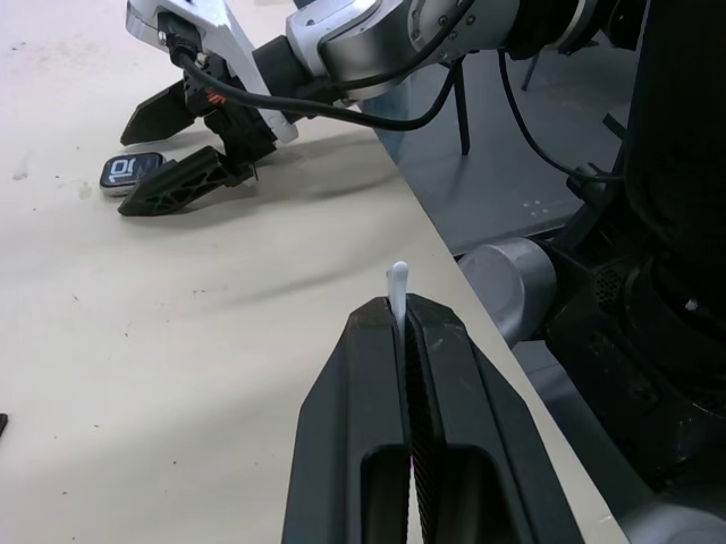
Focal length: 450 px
Which is the more distant of the white strap at [397, 277] and pixel [557, 428]?
=> Pixel [557, 428].
Which is the more distant of pixel [51, 42] and pixel [195, 241]?
=> Pixel [51, 42].
Which is the more distant of pixel [619, 300] and pixel [554, 260]?
=> Pixel [554, 260].
Less than 640 mm between the lens and pixel [372, 67]? Write 1 for yes and 0 for no.
=> 1
Checking: how far is pixel [619, 300] from the white strap at [397, 277]? No need to be exact.
=> 316 mm.
Are the camera and pixel [157, 163] separated by more than 430 mm? Write 1 for yes and 0 for no.
=> 0
